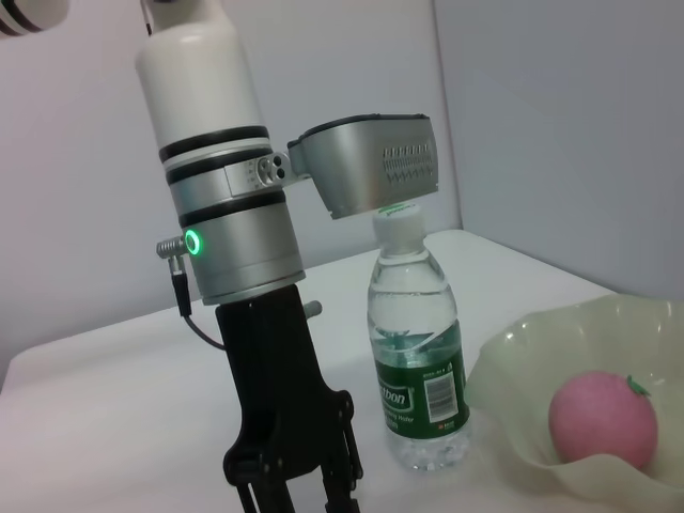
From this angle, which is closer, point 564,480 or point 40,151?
point 564,480

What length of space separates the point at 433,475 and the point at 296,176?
0.233m

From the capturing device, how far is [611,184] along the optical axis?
612mm

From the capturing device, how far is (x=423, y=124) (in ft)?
1.112

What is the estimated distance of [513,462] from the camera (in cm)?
43.1

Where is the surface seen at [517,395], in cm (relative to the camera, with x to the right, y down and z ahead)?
(11.8, 9.7, 45.6)

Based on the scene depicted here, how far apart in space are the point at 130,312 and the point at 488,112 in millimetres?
509

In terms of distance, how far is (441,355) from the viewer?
40.9 cm

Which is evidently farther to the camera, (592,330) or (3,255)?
(3,255)

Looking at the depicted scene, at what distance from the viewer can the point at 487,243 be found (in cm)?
84.6

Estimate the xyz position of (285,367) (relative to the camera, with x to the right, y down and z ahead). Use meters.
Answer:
(-0.029, 0.051, 0.301)

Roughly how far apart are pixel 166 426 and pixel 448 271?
377mm

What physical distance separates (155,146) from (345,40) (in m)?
0.269

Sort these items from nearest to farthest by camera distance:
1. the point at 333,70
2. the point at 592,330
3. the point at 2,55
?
the point at 592,330, the point at 2,55, the point at 333,70

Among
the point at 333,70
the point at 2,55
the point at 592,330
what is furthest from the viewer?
the point at 333,70

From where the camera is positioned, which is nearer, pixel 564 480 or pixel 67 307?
pixel 564 480

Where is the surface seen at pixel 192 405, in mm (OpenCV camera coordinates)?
(-138, 130, 573)

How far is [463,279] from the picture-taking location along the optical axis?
0.746m

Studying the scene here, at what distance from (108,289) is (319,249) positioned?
0.897ft

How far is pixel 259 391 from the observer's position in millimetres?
300

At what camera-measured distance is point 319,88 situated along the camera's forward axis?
2.694 feet

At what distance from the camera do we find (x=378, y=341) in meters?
0.414

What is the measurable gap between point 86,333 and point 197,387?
0.811ft
